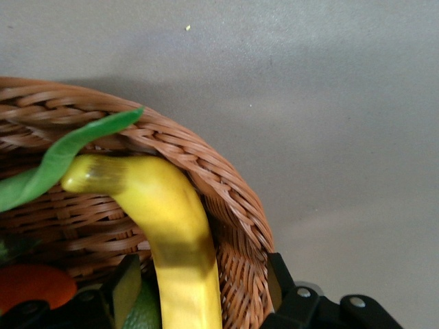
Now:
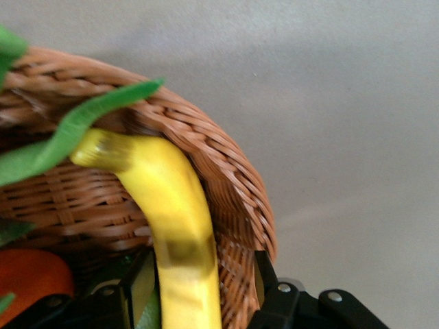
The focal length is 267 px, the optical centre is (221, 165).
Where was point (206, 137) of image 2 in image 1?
[197, 158]
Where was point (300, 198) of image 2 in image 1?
[305, 210]
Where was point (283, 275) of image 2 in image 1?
hidden
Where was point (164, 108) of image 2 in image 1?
[154, 132]
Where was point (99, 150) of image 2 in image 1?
[88, 176]
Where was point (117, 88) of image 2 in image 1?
[106, 116]
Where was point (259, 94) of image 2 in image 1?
[259, 107]
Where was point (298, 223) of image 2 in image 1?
[305, 235]
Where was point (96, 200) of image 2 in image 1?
[98, 216]
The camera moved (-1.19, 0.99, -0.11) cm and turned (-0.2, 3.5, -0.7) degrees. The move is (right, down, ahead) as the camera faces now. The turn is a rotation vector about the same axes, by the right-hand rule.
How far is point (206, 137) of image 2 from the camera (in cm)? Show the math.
Match in image 1: (197, 158)
Lens distortion: small
With the camera's turn undone = (197, 158) rotated by (0.2, -3.5, 0.7) degrees = (181, 157)
Disparity in x = 181 - 206 = -25 px
Pixels from centre = 181 - 221 = -40 px
Depth = (focal length · move right - pixels from centre · move ahead) / disparity = (267 · (-1.19) - (-40) · (-0.11)) / (-25) = (-317.73 - 4.4) / (-25) = -322.13 / (-25) = 12.9 cm
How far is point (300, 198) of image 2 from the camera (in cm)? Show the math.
Match in image 1: (305, 210)
Lens distortion: small
With the camera's turn undone = (305, 210) rotated by (0.2, -3.5, 0.7) degrees = (287, 209)
Disparity in x = 287 - 300 = -13 px
Pixels from centre = 287 - 221 = 66 px
Depth = (focal length · move right - pixels from centre · move ahead) / disparity = (267 · (-1.19) - 66 · (-0.11)) / (-13) = (-317.73 - (-7.26)) / (-13) = -310.47 / (-13) = 23.9 cm
